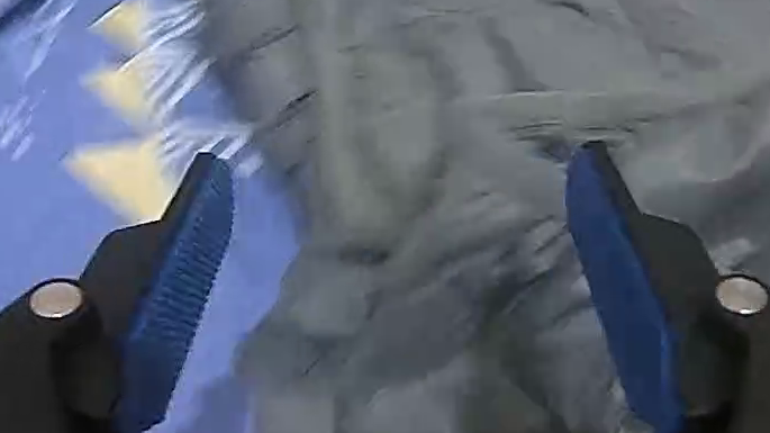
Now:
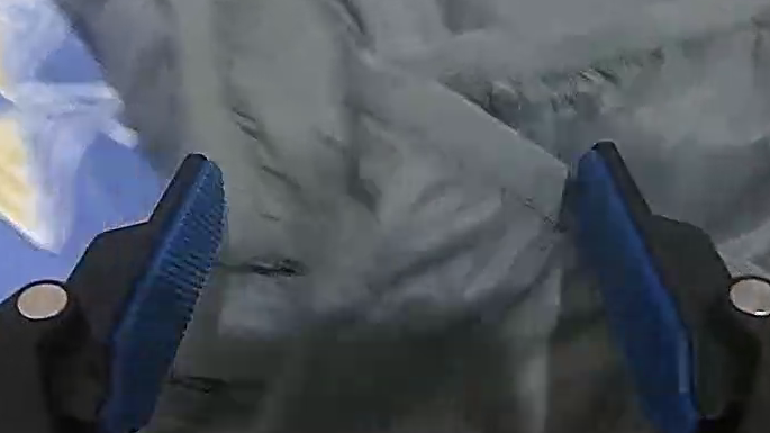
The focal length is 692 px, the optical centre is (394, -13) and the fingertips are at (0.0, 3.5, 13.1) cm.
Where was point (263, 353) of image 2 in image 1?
[342, 346]
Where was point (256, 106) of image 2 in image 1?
[371, 142]
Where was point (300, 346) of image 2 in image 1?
[372, 342]
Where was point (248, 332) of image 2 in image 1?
[328, 327]
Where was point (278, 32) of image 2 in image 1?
[392, 93]
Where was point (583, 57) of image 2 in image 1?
[607, 115]
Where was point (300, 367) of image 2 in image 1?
[371, 361]
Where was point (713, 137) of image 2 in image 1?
[692, 174]
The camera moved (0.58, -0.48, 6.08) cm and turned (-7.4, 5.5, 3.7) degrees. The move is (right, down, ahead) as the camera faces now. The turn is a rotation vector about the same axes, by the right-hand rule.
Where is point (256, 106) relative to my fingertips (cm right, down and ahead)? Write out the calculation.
Match in image 1: (371, 142)
Lens distortion: small
Corrected for the turn = (371, 142) rotated by (7.4, -5.5, -3.7) degrees = (312, 54)
Disparity in x = 312 - 256 = 56 px
Pixels from centre = 312 - 394 = -82 px
Depth = (focal length * move right - pixels from centre * move ahead) / disparity = (692 * 0.58 - (-82) * 6.08) / 56 = (401.36 - (-498.56)) / 56 = 899.92 / 56 = 16.1 cm
Right of the camera = (x - centre x) * depth / focal length = (256 - 394) * 16.1 / 692 = -3.2 cm
Down from the camera = (y - centre y) * depth / focal length = (106 - (-13)) * 16.1 / 692 = 2.8 cm
From the fingertips = (right, down, depth) - fingertips = (-3.2, 2.8, 16.1) - (0.0, 3.5, 13.1) = (-3.2, -0.7, 3.0) cm
Between the fingers? no
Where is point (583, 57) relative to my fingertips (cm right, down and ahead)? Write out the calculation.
Match in image 1: (607, 115)
Lens distortion: too large to triangulate
Depth by eye ≈ 14.8 cm
Right of the camera ≈ 4.2 cm
Down from the camera ≈ 1.6 cm
From the fingertips = (right, down, depth) - fingertips = (4.2, 1.6, 14.8) - (0.0, 3.5, 13.1) = (4.2, -1.9, 1.7) cm
Between the fingers? no
